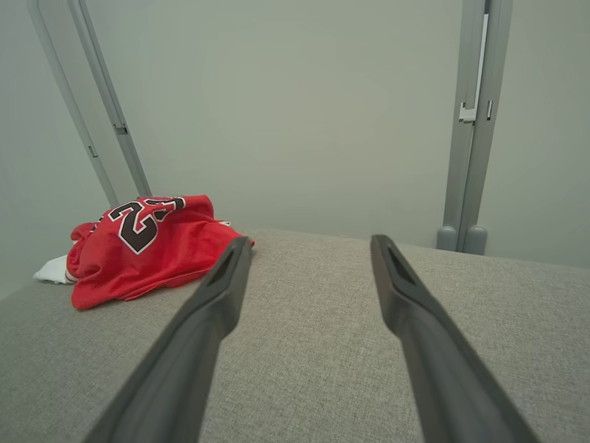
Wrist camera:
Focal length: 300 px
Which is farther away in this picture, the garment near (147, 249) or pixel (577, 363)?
My answer is the garment near (147, 249).
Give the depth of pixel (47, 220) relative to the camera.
About 73.6 centimeters.
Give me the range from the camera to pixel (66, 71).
Roughly 73.9 centimeters from the viewpoint.
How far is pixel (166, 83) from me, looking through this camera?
Somewhere near 72.9 centimeters.
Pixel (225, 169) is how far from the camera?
Depth: 77.8 centimeters.
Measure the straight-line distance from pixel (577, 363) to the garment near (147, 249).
Close to 39.7 centimeters.
